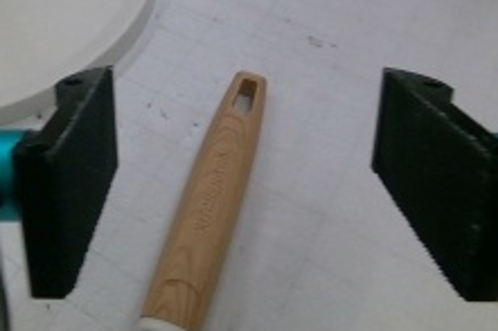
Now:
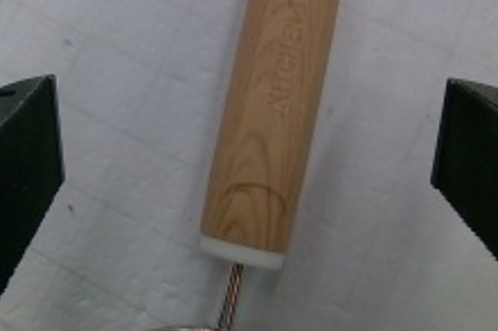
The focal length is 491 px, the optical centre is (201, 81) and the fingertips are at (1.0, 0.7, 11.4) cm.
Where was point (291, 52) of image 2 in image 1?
[213, 200]
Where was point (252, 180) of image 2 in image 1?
[179, 277]
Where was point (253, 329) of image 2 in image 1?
out of view
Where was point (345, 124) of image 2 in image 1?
[251, 260]
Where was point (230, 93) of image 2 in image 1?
[172, 225]
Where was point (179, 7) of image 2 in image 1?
[147, 174]
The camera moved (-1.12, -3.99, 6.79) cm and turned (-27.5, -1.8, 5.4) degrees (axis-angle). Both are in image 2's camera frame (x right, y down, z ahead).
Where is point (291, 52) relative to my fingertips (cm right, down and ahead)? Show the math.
Match in image 1: (213, 200)
Lens distortion: small
Without the rotation = (213, 200) rotated by (27.5, 1.8, -5.4) degrees = (229, -42)
Parallax in y = -42 − 52 = -94 px
Pixels from centre = -42 − 81 = -123 px
Depth = (focal length × move down − pixels from centre × move ahead) ÷ parallax = (491 × (-3.99) − (-123) × 6.79) ÷ (-94) = (-1959.09 − (-835.17)) ÷ (-94) = -1123.92 ÷ (-94) = 12.0 cm
Right of the camera = (x − centre x) × depth ÷ focal length = (291 − 201) × 12.0 ÷ 491 = 2.2 cm
Down from the camera = (y − centre y) × depth ÷ focal length = (52 − 81) × 12.0 ÷ 491 = -0.7 cm
Offset = (right, down, depth) − fingertips = (2.2, -0.7, 12.0) − (1.0, 0.7, 11.4) = (1.2, -1.4, 0.6) cm
Would closing now pinch that exact spot? maybe
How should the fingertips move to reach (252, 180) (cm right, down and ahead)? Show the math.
Match in image 1: (179, 277)
Lens distortion: small
Without the rotation = (179, 277) rotated by (27.5, 1.8, -5.4) degrees = (202, 32)
Parallax in y = 32 − 180 = -148 px
Pixels from centre = 32 − 81 = -49 px
Depth = (focal length × move down − pixels from centre × move ahead) ÷ parallax = (491 × (-3.99) − (-49) × 6.79) ÷ (-148) = (-1959.09 − (-332.71)) ÷ (-148) = -1626.38 ÷ (-148) = 11.0 cm
Right of the camera = (x − centre x) × depth ÷ focal length = (252 − 201) × 11.0 ÷ 491 = 1.1 cm
Down from the camera = (y − centre y) × depth ÷ focal length = (180 − 81) × 11.0 ÷ 491 = 2.2 cm
Offset = (right, down, depth) − fingertips = (1.1, 2.2, 11.0) − (1.0, 0.7, 11.4) = (0.1, 1.5, -0.4) cm
Would closing now pinch that exact spot? maybe
